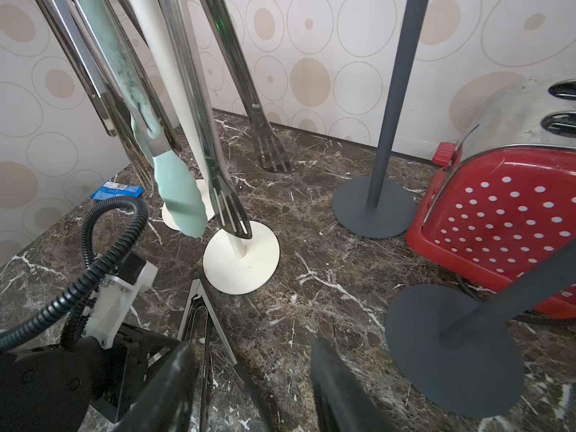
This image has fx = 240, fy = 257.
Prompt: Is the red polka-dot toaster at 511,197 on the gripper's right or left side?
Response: Right

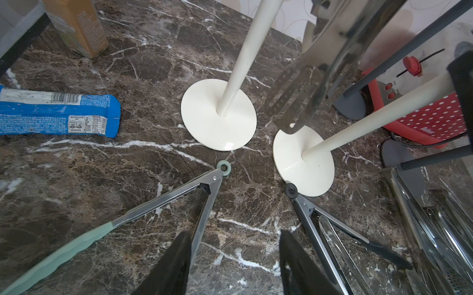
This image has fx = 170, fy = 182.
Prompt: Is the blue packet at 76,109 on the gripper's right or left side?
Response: Left

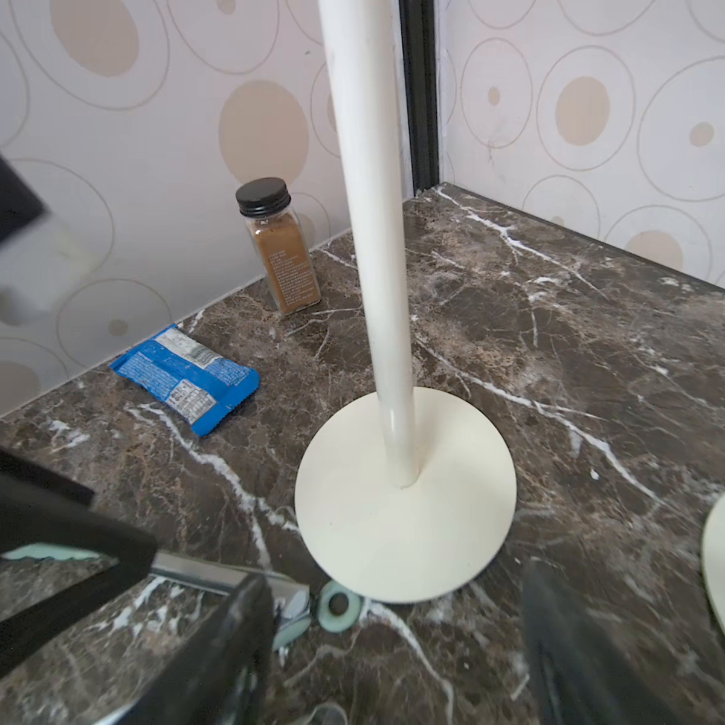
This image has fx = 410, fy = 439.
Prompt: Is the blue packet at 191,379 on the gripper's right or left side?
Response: Left

